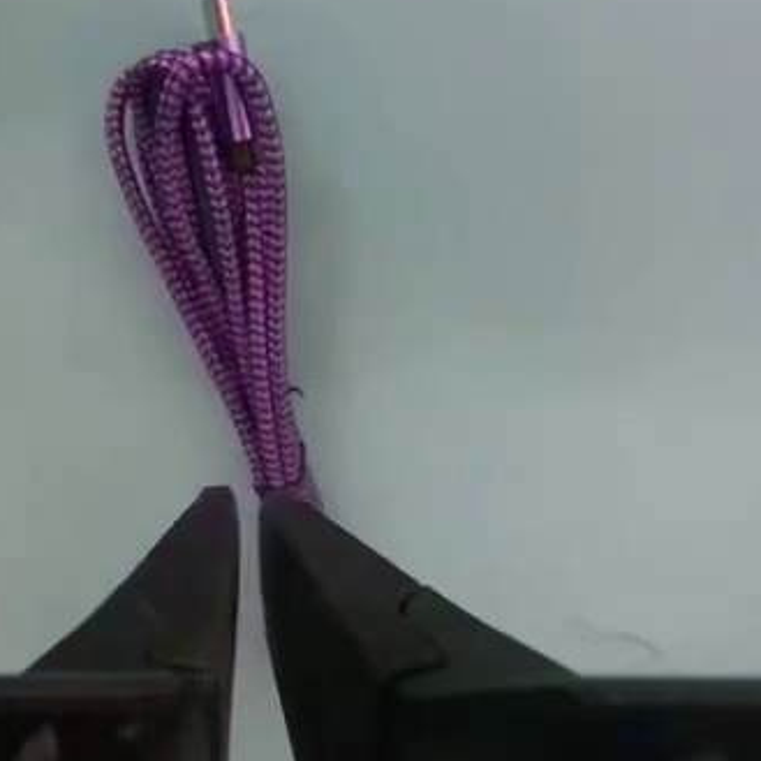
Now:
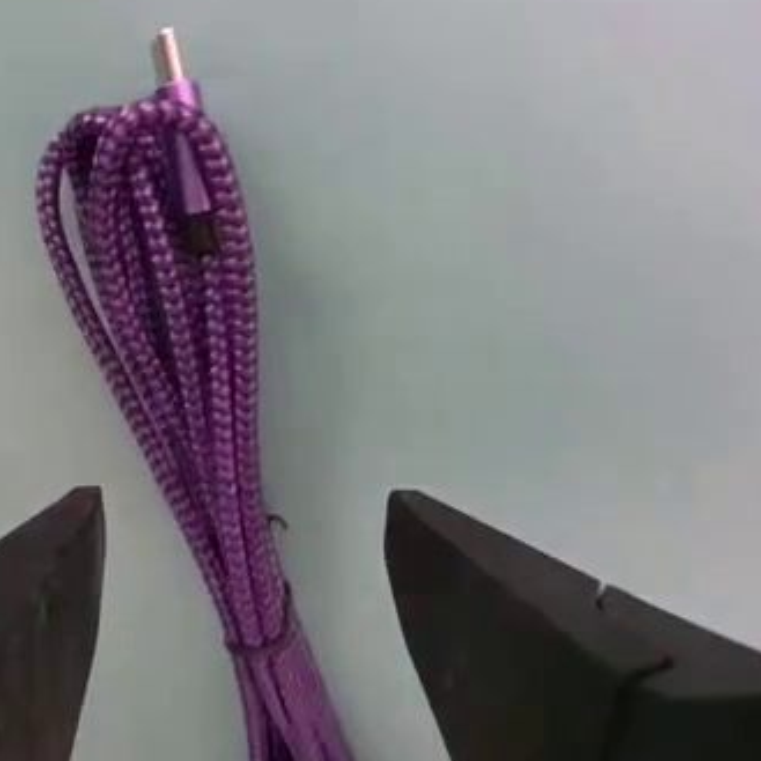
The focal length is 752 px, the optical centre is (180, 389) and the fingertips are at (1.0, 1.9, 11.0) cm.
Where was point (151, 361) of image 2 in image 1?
[199, 260]
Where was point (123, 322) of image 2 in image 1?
[177, 228]
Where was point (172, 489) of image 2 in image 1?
[214, 363]
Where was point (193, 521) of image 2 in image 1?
[230, 389]
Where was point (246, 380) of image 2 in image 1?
[277, 274]
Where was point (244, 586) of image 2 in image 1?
[270, 440]
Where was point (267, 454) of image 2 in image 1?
[284, 332]
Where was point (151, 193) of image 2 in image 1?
[206, 124]
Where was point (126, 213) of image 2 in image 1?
[179, 139]
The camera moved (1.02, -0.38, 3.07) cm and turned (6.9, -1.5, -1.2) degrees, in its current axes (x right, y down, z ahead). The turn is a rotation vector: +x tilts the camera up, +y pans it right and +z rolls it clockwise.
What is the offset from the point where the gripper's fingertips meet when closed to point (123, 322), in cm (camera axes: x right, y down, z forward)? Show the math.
Same point in image 1: (177, 228)
Lens distortion: small
Corrected for the turn = (177, 228) rotated by (-6.9, 1.5, 1.2) degrees = (199, 321)
Shift in x = 199 - 123 = 76 px
Pixels from centre = 199 - 180 = 19 px
Depth = (focal length · move right - pixels from centre · move ahead) / shift = (752 · 1.02 - 19 · 3.07) / 76 = (767.04 - 58.33) / 76 = 708.71 / 76 = 9.3 cm
Right of the camera = (x - centre x) · depth / focal length = (123 - 180) · 9.3 / 752 = -0.7 cm
Down from the camera = (y - centre y) · depth / focal length = (322 - 389) · 9.3 / 752 = -0.8 cm
From the fingertips = (right, down, depth) - fingertips = (-0.7, -0.8, 9.3) - (1.0, 1.9, 11.0) = (-1.7, -2.7, -1.7) cm
Between the fingers? no
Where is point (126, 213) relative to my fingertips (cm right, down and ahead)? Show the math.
Same point in image 1: (179, 139)
Lens distortion: small
Corrected for the turn = (179, 139) rotated by (-6.9, 1.5, 1.2) degrees = (203, 236)
Shift in x = 203 - 126 = 77 px
Pixels from centre = 203 - 180 = 23 px
Depth = (focal length · move right - pixels from centre · move ahead) / shift = (752 · 1.02 - 23 · 3.07) / 77 = (767.04 - 70.61) / 77 = 696.43 / 77 = 9.0 cm
Right of the camera = (x - centre x) · depth / focal length = (126 - 180) · 9.0 / 752 = -0.6 cm
Down from the camera = (y - centre y) · depth / focal length = (213 - 389) · 9.0 / 752 = -2.1 cm
From the fingertips = (right, down, depth) - fingertips = (-0.6, -2.1, 9.0) - (1.0, 1.9, 11.0) = (-1.6, -4.0, -2.0) cm
Between the fingers? no
